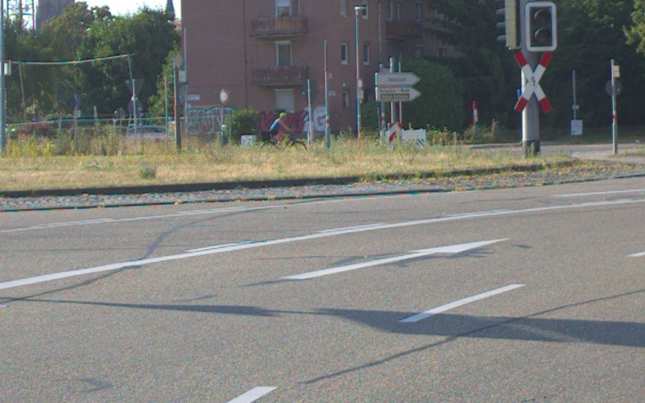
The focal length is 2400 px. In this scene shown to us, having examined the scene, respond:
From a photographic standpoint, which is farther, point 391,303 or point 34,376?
point 391,303

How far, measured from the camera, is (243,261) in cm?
2193

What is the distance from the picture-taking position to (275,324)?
649 inches

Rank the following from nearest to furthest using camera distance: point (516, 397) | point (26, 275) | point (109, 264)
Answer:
point (516, 397), point (26, 275), point (109, 264)

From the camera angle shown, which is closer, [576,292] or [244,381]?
[244,381]

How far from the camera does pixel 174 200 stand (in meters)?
31.8

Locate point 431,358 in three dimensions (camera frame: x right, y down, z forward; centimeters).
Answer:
(64, 92, 1426)

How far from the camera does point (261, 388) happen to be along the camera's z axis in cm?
1281

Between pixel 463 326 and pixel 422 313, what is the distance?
907 mm

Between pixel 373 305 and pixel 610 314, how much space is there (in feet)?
6.02

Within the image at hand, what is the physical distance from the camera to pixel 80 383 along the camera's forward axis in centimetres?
1312

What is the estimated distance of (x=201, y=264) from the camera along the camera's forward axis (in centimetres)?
2163

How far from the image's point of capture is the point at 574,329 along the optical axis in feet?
52.8

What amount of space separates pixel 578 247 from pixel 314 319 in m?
7.11

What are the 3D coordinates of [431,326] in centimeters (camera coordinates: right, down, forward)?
(73, 83, 1619)

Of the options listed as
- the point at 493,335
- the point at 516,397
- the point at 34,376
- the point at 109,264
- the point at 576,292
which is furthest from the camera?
the point at 109,264

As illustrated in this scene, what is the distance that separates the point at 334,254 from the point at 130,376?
9265 millimetres

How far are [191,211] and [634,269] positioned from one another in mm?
10118

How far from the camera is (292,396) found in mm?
12486

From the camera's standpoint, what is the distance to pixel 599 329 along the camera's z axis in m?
15.9

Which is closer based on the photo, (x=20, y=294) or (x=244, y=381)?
(x=244, y=381)

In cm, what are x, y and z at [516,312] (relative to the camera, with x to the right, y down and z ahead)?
(137, 78, 1708)

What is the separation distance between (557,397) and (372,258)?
9953 mm
